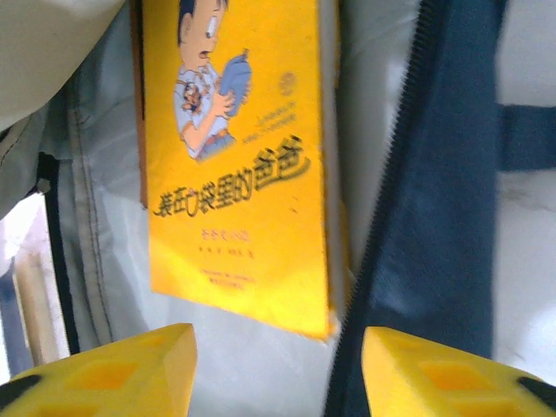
Input: From the surface at (378, 346), how far is the surface at (203, 14), in cm? Roughly is fine. Number only.
Output: 17
Input: Measure the surface at (367, 318) to the surface at (311, 200), straight line. [cm] Roughly is fine. Number only.
Output: 5
Input: Does the surface at (378, 346) appear closer to the camera than the surface at (227, 185) in this picture?
Output: Yes
Input: Is the surface at (203, 14) further away from the camera than the surface at (285, 98)?
Output: Yes
Input: Assess if the surface at (311, 200) is at a larger distance from the camera than the surface at (367, 318).
Output: Yes
Input: Checking: how far is the surface at (506, 271) from the surface at (227, 185), in cm? Roughly is fine. Number only.
Output: 14
